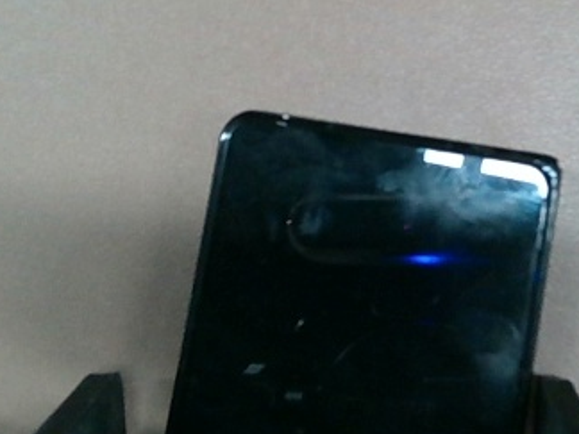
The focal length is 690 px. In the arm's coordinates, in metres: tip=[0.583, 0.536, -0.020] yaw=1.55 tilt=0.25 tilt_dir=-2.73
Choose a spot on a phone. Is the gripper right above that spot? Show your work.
Phone: pixel (352, 384)
Spot straight below the gripper: (334, 393)
Error right in the picture ~ 0.009 m
Error up in the picture ~ 0.009 m
Picture right, in the arm's axes = (cos(yaw), sin(yaw)) = (cos(1.55), sin(1.55)) = (0.021, 1.000)
Picture up, in the arm's axes = (-sin(yaw), cos(yaw)) = (-1.000, 0.021)
Move = error right * picture right + error up * picture up = 0.009 * (0.021, 1.000) + 0.009 * (-1.000, 0.021) = (-0.009, 0.009) m
Goal = tip + move = (0.583, 0.536) + (-0.009, 0.009) = (0.574, 0.545) m
Distance to move = sqrt((-0.009)**2 + 0.009**2) = 0.013 m
Lined up (within 0.02 m)? 0.013 < 0.02, so yes
